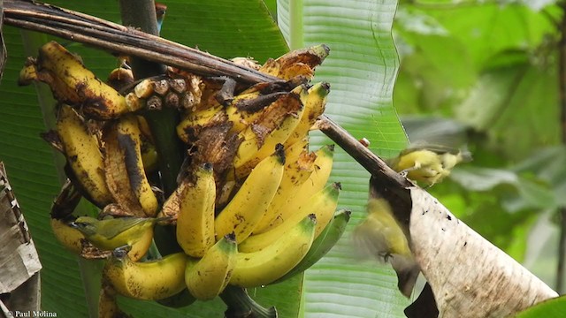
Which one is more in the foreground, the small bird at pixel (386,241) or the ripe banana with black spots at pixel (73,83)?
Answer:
The ripe banana with black spots
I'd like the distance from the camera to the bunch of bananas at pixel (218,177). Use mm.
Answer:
Approximately 1369 mm
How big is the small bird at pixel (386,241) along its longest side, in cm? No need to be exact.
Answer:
Approximately 14 cm
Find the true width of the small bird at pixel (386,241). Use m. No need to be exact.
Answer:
Approximately 0.06 m
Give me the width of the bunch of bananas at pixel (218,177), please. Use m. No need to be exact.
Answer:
Approximately 0.34 m
